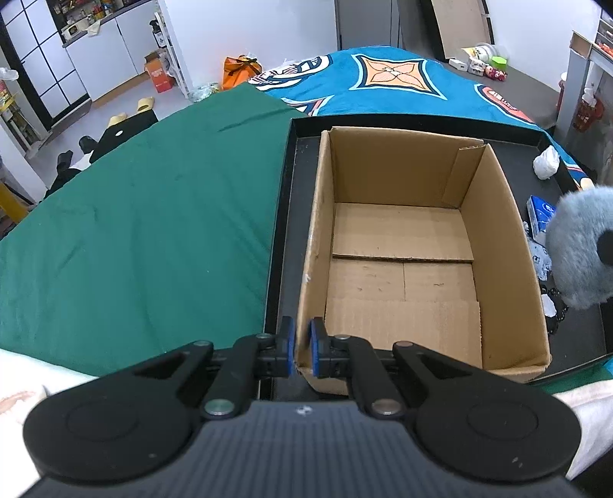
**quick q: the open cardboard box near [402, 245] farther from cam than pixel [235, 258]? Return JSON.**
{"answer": false}

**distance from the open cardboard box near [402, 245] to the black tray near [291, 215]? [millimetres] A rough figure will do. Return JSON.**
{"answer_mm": 122}

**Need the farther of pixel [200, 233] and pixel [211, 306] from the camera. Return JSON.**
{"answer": "pixel [200, 233]"}

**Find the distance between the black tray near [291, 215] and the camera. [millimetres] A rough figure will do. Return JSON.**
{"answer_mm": 307}

